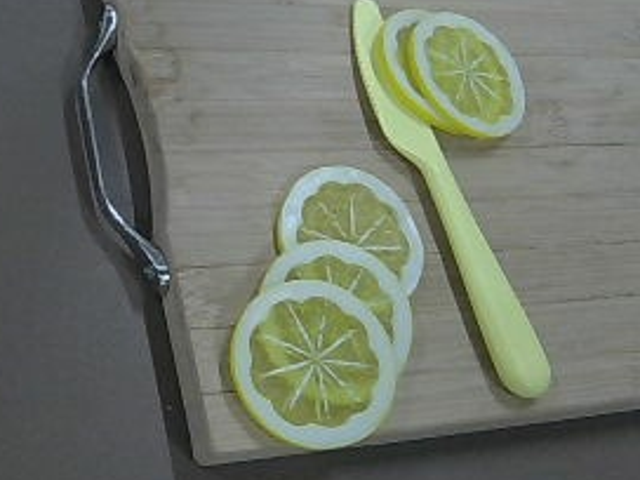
Weighing the surface at column 521, row 380 against the surface at column 537, row 147 for camera distance, the nearer is the surface at column 521, row 380.
The distance from the camera to the surface at column 427, row 172 comes out to 43.8 cm.
The surface at column 521, row 380 and the surface at column 410, row 389 are 4.2 cm apart.
The distance separating the surface at column 514, row 356 and the surface at column 314, row 121 is roughly 11.5 cm.
The surface at column 514, row 356 appears at a camera distance of 41.7 cm.
The distance between the lens and the surface at column 410, row 389 is 40.2 cm.
The surface at column 314, row 121 has a depth from the camera of 43.3 cm.
